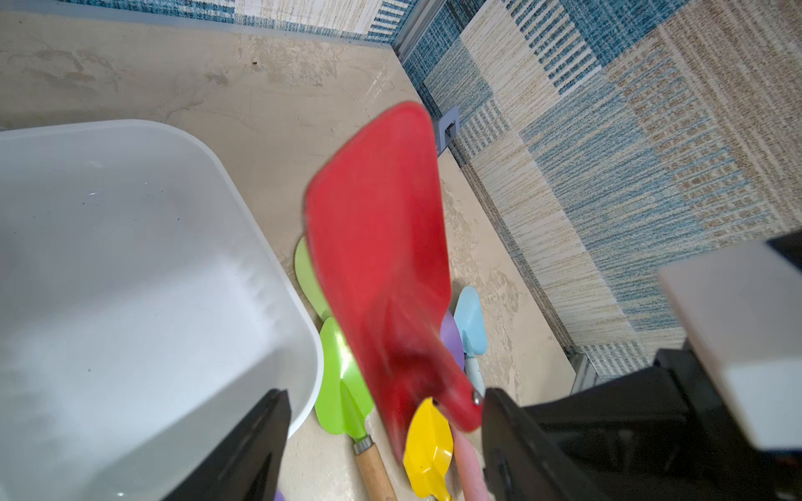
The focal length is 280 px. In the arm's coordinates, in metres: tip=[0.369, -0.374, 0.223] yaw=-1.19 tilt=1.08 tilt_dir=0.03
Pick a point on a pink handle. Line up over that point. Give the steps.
Pink handle: pixel (472, 477)
Spot straight below the gripper: (263, 406)
Error right in the image ≈ 0.230 m
Error up in the image ≈ -0.064 m
Image right, in the arm's axes = (cos(yaw), sin(yaw)) = (cos(-1.19), sin(-1.19)) = (0.372, -0.928)
Image up, in the arm's axes = (-sin(yaw), cos(yaw)) = (0.928, 0.372)
Move = error right · image right + error up · image up = 0.230 · (0.372, -0.928) + (-0.064) · (0.928, 0.372) = (0.026, -0.237) m
New position = tip + move = (0.369, -0.374) + (0.026, -0.237) = (0.395, -0.611) m
Length of the move = √(0.026² + (-0.237)²) = 0.238 m
Already lined up (within 0.02 m)? 0.238 ≥ 0.02, so no
